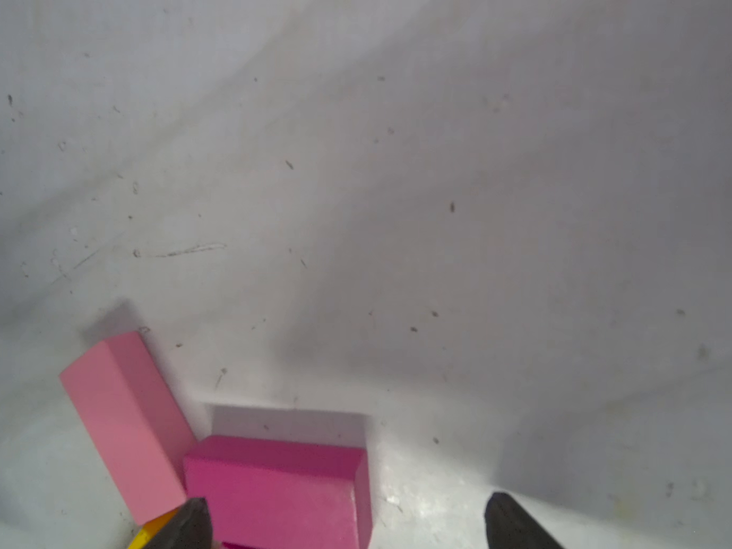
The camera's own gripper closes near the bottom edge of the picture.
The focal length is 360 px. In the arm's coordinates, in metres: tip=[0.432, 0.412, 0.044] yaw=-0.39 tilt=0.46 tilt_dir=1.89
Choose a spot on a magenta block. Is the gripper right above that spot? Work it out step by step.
Magenta block: at (278, 496)
Where the gripper would land: (355, 498)
Offset right in the image ≈ -0.024 m
Offset up in the image ≈ -0.004 m
Image right, in the arm's axes = (cos(yaw), sin(yaw)) = (cos(-0.39), sin(-0.39)) = (0.925, -0.380)
Image up, in the arm's axes = (-sin(yaw), cos(yaw)) = (0.380, 0.925)
Move = offset right * image right + offset up * image up = -0.024 * (0.925, -0.380) + (-0.004) * (0.380, 0.925) = (-0.024, 0.005) m
New position = tip + move = (0.432, 0.412) + (-0.024, 0.005) = (0.408, 0.417) m
Distance to move = sqrt((-0.024)^2 + 0.005^2) = 0.025 m
Lined up (within 0.02 m)? 0.025 >= 0.02, so no
